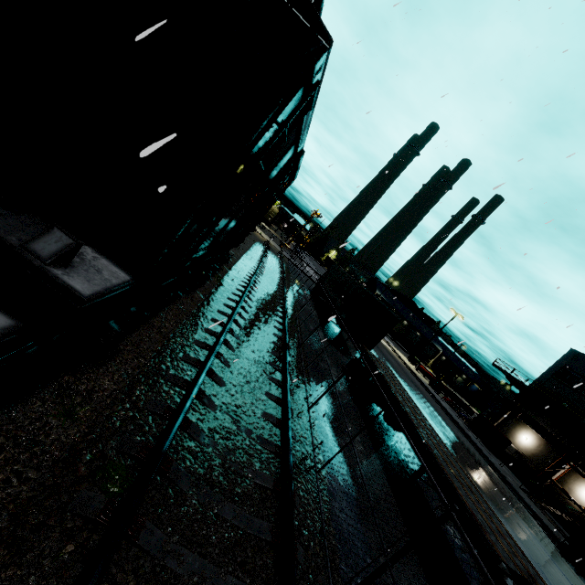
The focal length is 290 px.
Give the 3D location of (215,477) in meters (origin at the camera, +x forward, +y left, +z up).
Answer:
(4.06, 1.07, -2.57)

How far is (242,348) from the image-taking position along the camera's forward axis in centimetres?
781

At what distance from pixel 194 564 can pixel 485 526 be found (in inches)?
273

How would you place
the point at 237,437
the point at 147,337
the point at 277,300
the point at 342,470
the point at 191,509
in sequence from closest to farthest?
the point at 191,509, the point at 237,437, the point at 147,337, the point at 342,470, the point at 277,300

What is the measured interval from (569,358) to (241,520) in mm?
46121

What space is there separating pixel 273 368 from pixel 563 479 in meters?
37.1

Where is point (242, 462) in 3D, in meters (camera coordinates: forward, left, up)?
(4.62, 0.79, -2.70)

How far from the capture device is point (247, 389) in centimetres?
639

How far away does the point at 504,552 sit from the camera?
612 cm

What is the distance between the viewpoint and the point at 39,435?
3027 mm

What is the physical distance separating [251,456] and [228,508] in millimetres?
1070

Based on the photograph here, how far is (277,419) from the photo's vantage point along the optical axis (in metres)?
6.16

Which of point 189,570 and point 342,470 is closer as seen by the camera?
point 189,570

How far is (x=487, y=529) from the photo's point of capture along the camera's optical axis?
6516 mm

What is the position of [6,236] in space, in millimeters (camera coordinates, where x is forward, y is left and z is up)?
(2594, 2533, 498)

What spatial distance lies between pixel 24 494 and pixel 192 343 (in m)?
3.84

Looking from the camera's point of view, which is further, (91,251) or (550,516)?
(550,516)

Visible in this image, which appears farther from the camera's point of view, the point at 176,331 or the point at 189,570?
the point at 176,331

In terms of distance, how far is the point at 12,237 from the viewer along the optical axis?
104 inches

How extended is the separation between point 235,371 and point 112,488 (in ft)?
12.2

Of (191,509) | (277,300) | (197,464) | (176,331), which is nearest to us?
(191,509)

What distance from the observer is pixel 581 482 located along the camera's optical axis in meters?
27.2

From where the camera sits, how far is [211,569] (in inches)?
123
